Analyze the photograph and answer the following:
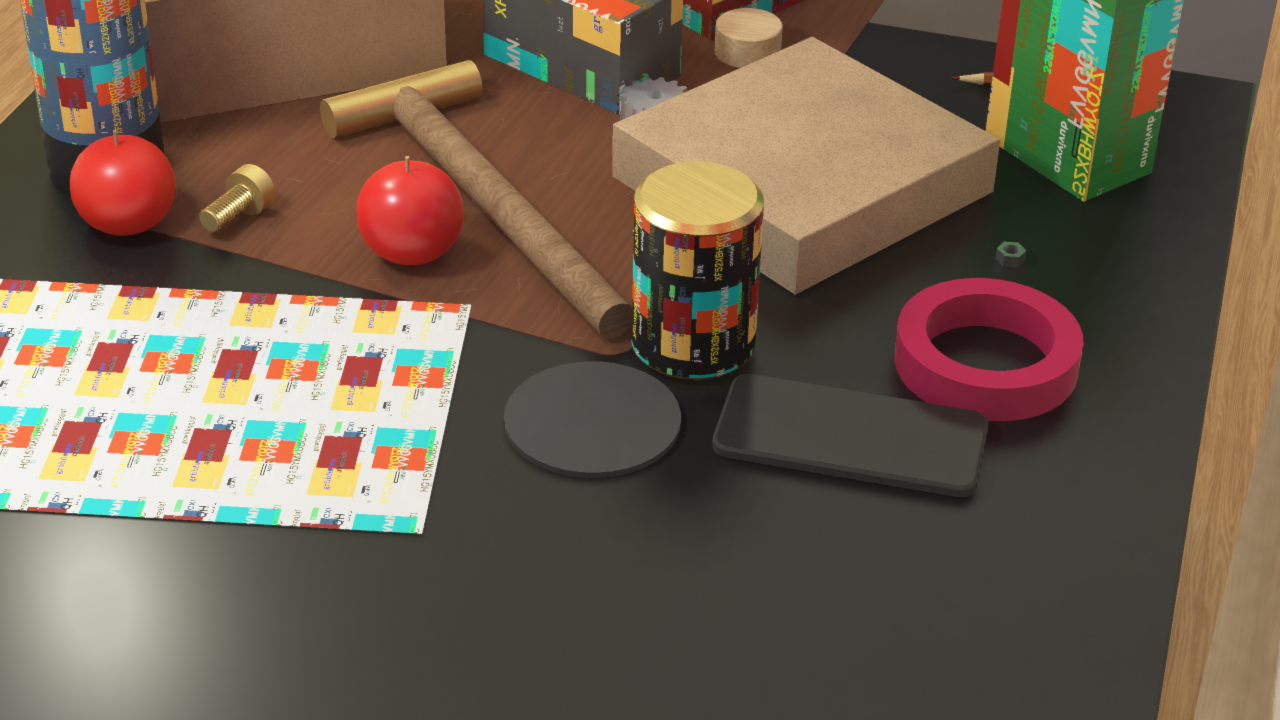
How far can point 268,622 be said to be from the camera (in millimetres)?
1170

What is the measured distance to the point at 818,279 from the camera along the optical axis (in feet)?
4.637

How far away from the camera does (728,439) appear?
4.204ft

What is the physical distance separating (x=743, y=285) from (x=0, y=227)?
0.492m

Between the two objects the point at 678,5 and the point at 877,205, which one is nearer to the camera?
the point at 877,205

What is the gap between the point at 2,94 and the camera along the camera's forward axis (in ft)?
9.172

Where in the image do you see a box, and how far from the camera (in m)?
(818, 155), 1.456 m

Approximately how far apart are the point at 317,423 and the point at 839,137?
402 millimetres

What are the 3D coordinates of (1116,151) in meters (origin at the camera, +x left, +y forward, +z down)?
(-0.312, 1.487, -0.136)

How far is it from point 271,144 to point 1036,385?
1.812 feet

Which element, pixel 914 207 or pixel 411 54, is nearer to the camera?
pixel 914 207

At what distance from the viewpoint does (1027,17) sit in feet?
4.850

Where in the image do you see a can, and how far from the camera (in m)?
(696, 269), 1.282 m

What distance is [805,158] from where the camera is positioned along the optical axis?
4.765ft

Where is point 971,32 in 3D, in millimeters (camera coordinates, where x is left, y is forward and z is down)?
(-289, 1981, -285)

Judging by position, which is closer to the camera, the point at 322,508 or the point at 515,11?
the point at 322,508

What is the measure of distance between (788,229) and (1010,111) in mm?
226

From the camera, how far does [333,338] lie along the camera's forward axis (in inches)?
53.58

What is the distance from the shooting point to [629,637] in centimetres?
116.6
